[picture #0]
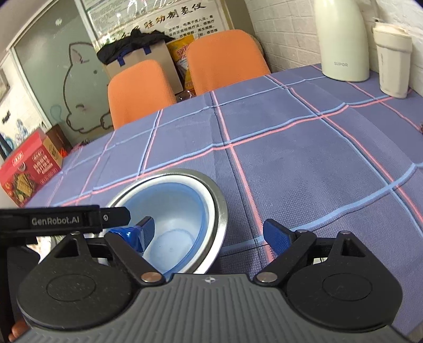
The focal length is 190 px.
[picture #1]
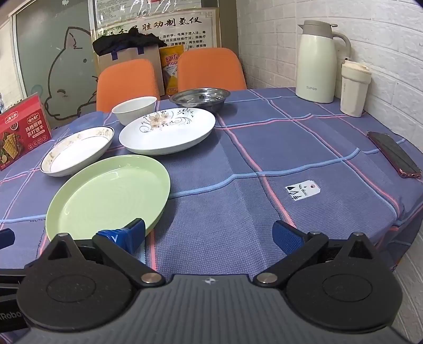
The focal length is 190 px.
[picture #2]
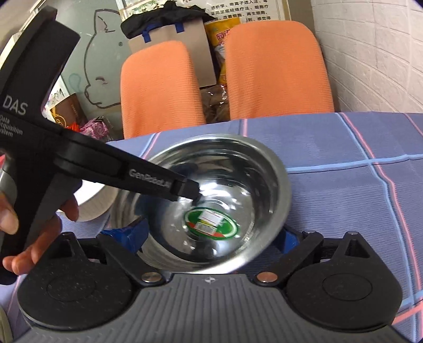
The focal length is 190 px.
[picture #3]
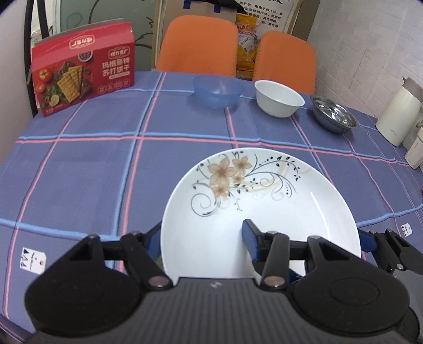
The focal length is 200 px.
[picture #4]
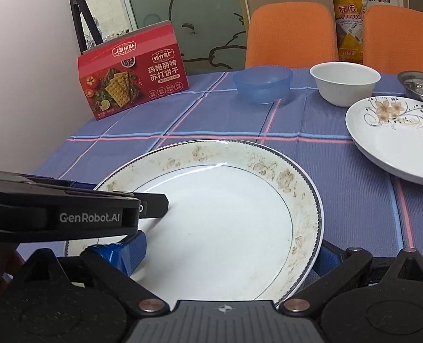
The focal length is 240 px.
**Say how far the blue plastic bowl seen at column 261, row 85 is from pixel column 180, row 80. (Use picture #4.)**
22.9 cm

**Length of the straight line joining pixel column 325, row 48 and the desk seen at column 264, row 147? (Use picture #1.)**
41.6 cm

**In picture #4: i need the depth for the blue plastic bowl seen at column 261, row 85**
35.9 cm

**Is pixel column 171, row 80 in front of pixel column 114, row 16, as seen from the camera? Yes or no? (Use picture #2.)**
Yes

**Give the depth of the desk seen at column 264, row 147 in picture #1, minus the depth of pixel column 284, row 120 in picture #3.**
-8.4 cm

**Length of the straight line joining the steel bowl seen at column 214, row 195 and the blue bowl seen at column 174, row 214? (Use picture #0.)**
6.8 cm

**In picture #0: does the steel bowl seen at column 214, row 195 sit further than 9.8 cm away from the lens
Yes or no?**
Yes

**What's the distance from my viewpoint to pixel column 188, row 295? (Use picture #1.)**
4.8 cm

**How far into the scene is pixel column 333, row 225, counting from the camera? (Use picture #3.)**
16.6 cm

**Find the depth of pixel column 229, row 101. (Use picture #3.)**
36.4 cm

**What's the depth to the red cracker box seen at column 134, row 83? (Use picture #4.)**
50.3 cm

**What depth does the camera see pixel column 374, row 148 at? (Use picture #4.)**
24.4 cm

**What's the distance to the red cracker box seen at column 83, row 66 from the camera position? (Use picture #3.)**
28.1 cm

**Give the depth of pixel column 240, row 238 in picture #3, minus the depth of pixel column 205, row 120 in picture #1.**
-21.3 cm

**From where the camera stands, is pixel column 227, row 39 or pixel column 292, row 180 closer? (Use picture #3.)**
Pixel column 292, row 180

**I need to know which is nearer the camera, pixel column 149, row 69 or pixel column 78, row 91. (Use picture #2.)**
Pixel column 149, row 69

